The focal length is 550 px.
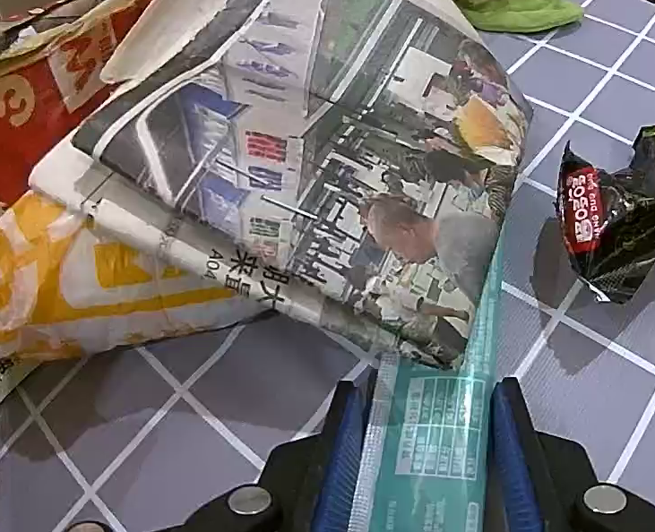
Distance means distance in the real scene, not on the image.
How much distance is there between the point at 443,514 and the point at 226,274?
0.213 feet

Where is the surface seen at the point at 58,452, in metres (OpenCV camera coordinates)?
(-0.077, 0.051, 0.135)

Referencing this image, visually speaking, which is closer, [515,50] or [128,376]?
[128,376]

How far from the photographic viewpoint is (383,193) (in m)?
0.12

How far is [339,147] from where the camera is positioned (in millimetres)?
126

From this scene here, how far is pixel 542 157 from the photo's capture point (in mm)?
168

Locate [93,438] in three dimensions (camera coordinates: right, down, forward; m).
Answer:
(-0.065, 0.046, 0.136)

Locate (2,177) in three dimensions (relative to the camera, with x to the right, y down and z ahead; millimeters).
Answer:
(-93, -24, 135)

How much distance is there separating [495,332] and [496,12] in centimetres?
15.7

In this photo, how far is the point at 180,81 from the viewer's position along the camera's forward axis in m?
0.13

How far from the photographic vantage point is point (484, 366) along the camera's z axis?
122 mm

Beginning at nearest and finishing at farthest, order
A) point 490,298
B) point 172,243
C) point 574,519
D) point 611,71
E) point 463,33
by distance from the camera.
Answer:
point 574,519 < point 172,243 < point 490,298 < point 463,33 < point 611,71

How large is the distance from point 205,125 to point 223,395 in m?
0.07

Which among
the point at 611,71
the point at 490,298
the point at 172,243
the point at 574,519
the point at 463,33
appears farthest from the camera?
the point at 611,71

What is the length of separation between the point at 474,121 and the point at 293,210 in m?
0.06

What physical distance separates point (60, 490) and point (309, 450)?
0.08 m

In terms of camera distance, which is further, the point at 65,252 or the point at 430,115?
the point at 430,115

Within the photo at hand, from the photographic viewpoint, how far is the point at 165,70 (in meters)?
0.13

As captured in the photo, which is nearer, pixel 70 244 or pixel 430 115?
pixel 70 244

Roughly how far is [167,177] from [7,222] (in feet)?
0.14

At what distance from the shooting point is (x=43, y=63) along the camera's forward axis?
14.3cm

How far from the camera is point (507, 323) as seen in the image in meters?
0.14

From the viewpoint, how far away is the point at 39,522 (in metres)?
0.12
